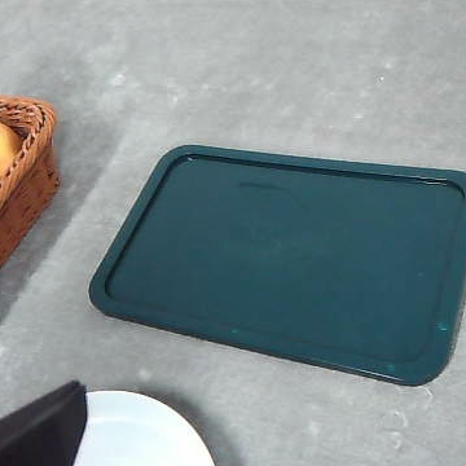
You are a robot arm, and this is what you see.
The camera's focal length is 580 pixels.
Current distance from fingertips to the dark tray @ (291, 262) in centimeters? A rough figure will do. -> 29
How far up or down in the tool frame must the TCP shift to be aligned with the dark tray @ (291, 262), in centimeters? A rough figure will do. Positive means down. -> 8
